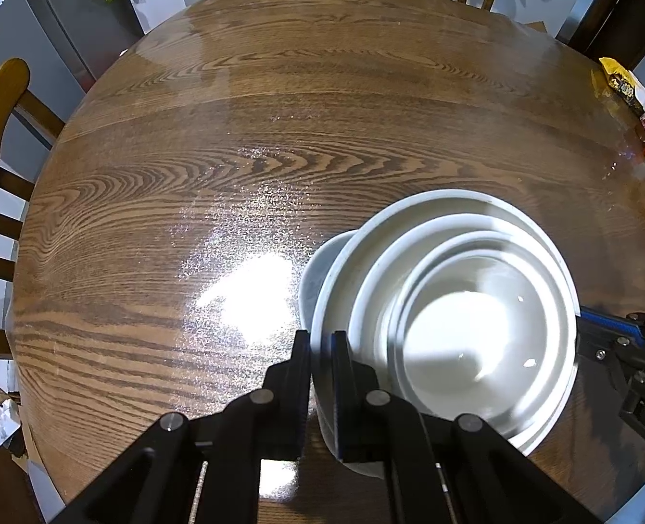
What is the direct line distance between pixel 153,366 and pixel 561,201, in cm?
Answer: About 36.0 centimeters apart.
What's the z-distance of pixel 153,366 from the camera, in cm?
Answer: I'd say 16.4 centimeters.
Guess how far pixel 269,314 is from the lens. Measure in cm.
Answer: Close to 17.5 centimeters.
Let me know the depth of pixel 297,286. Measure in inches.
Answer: About 7.1 inches.
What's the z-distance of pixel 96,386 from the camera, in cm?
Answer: Close to 15.7 centimeters.
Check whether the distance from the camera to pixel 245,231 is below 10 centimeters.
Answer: no
